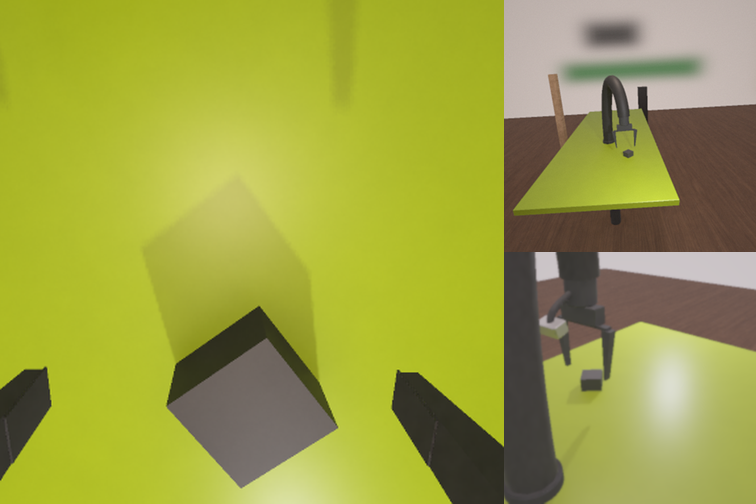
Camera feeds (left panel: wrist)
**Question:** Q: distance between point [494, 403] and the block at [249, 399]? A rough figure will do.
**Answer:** About 125 millimeters.

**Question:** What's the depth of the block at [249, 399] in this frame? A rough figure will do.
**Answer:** About 149 millimeters.

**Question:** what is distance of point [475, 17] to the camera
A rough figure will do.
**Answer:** About 153 millimeters.

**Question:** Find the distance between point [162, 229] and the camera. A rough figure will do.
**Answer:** About 163 millimeters.

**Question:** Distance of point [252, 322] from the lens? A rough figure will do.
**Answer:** About 164 millimeters.

